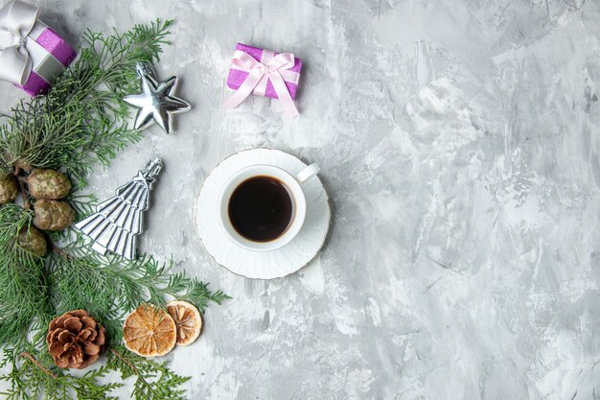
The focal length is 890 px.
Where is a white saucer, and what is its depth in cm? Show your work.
Position in the image: (265, 258)
Edges: (200, 194), (322, 245)
Size in the image = √((322 - 200)² + (245 - 194)²) = 132 px
Actual size ≈ 13.9 cm
Depth = focal length × actual size / size in the image = 890 × 13.9 / 132 = 93.7 cm
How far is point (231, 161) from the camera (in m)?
0.950
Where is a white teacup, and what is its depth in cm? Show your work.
Position in the image: (291, 192)
Edges: (224, 231), (319, 170)
Size in the image = √((319 - 224)² + (231 - 170)²) = 113 px
Actual size ≈ 11.4 cm
Depth = focal length × actual size / size in the image = 890 × 11.4 / 113 = 89.8 cm
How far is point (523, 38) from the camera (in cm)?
98.3
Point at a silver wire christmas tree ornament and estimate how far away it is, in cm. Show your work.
Position in the image: (122, 215)
Edges: (97, 251), (159, 158)
Size in the image = √((159 - 97)² + (251 - 158)²) = 112 px
Actual size ≈ 11.9 cm
Depth = focal length × actual size / size in the image = 890 × 11.9 / 112 = 94.6 cm
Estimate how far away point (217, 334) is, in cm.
97.0
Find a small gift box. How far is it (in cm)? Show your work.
Position in the image: (264, 76)
Edges: (229, 69), (297, 82)
Size in the image = √((297 - 229)² + (82 - 69)²) = 69 px
Actual size ≈ 7.4 cm
Depth = focal length × actual size / size in the image = 890 × 7.4 / 69 = 95.4 cm
